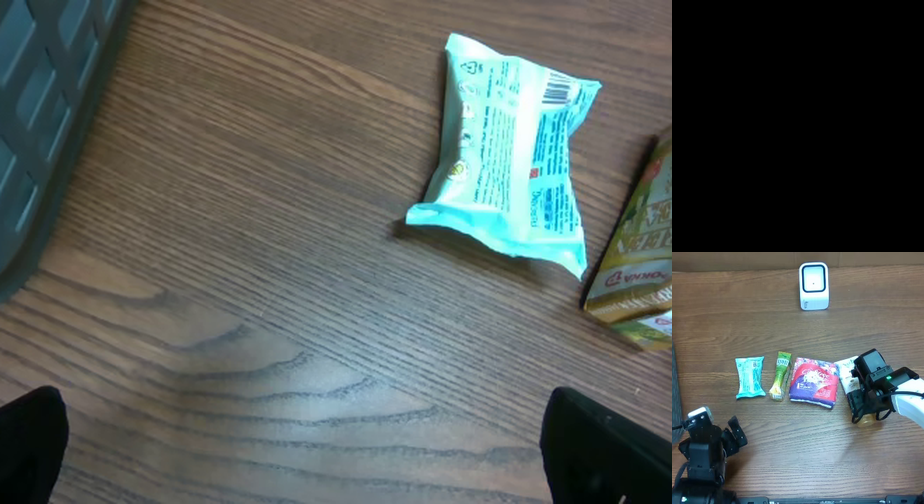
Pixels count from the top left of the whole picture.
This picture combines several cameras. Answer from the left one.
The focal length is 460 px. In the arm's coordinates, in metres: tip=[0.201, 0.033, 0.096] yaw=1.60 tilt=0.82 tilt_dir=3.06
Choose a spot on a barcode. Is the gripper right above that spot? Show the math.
Barcode: at (565, 90)
Going straight down, the gripper lands at: (265, 418)
Gap right in the image ≈ 0.152 m
Gap up in the image ≈ 0.165 m
Image right, in the arm's axes = (cos(yaw), sin(yaw)) = (cos(1.60), sin(1.60)) = (-0.029, 1.000)
Image up, in the arm's axes = (-sin(yaw), cos(yaw)) = (-1.000, -0.029)
Move = gap right · image right + gap up · image up = 0.152 · (-0.029, 1.000) + 0.165 · (-1.000, -0.029) = (-0.169, 0.147) m
Goal = tip + move = (0.201, 0.033) + (-0.169, 0.147) = (0.032, 0.180) m
Distance to move = √((-0.169)² + 0.147²) = 0.224 m
Lined up (within 0.02 m)? 0.224 ≥ 0.02, so no
